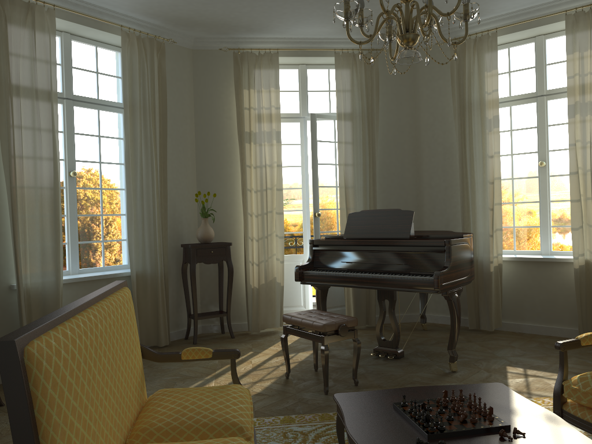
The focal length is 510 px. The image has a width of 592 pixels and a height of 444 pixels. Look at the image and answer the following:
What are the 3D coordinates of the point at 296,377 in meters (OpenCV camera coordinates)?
(0.00, 1.35, 4.43)

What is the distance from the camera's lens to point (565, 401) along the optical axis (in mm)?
2577

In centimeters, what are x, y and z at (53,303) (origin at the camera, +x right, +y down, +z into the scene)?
(-219, 73, 464)

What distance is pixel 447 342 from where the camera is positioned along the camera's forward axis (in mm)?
5478

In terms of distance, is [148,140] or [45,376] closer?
[45,376]

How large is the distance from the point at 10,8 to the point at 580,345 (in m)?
5.10

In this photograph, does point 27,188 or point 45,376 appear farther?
point 27,188

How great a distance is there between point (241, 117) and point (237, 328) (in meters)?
2.60

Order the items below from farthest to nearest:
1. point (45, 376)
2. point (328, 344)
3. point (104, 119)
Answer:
point (104, 119)
point (328, 344)
point (45, 376)

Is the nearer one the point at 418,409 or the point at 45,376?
the point at 45,376

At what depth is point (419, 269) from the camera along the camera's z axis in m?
4.49

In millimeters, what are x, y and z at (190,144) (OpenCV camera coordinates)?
(-1285, -947, 6244)

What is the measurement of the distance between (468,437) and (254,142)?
4.69m

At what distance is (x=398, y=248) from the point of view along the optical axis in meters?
4.61

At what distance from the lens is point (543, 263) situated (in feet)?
18.6

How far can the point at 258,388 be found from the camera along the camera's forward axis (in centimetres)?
417

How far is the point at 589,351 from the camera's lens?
4969 millimetres

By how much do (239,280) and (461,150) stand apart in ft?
10.1

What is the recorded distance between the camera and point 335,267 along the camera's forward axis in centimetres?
505

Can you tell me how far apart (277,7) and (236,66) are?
1021mm

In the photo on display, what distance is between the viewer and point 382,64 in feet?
21.5

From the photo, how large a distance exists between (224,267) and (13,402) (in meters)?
5.05

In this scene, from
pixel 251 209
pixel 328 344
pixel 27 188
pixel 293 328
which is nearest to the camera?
pixel 293 328
